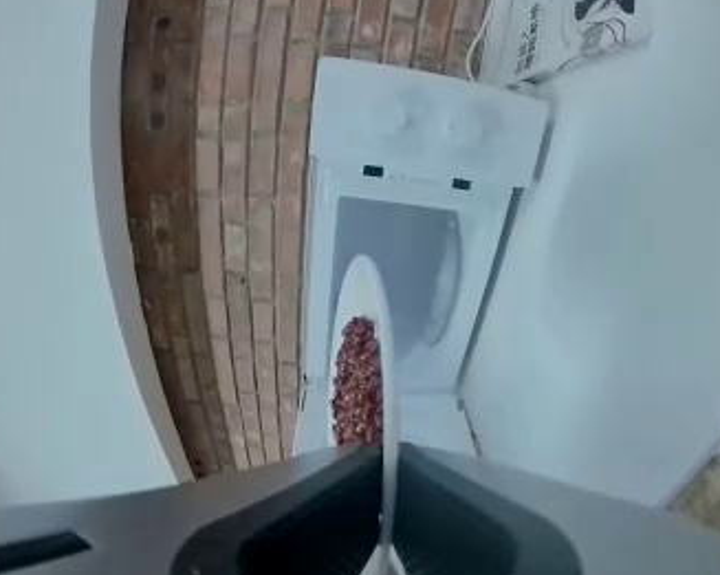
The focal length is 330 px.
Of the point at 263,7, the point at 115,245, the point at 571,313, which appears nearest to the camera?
the point at 571,313

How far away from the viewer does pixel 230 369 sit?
2.804ft

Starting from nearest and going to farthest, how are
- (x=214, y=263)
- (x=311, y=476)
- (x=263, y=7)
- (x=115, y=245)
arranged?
(x=311, y=476), (x=263, y=7), (x=115, y=245), (x=214, y=263)

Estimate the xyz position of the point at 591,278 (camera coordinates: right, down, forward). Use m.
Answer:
(0.188, -0.008, 0.233)

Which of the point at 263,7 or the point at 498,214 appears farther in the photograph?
the point at 263,7

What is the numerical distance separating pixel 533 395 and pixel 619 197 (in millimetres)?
208

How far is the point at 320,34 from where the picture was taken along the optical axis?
526mm

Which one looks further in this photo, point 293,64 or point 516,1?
point 293,64

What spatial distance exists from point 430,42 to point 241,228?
1.727 ft

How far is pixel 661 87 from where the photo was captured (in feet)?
0.493

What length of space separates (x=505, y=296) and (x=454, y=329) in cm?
10.3

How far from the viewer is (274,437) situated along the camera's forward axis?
0.980 m

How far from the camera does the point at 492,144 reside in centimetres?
31.1

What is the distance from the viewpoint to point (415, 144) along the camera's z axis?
1.034 feet

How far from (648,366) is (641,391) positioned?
0.017 metres

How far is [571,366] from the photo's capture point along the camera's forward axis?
0.814 ft

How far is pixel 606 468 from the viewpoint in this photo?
185 mm

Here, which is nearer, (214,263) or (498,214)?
(498,214)

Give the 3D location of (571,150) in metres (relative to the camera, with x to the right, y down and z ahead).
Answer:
(0.196, -0.131, 0.262)

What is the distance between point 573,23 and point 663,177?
0.660ft

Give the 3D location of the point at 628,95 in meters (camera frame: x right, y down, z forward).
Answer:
(0.199, -0.148, 0.183)

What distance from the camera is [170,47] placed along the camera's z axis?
0.523 metres

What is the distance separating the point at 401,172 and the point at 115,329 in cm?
67.2
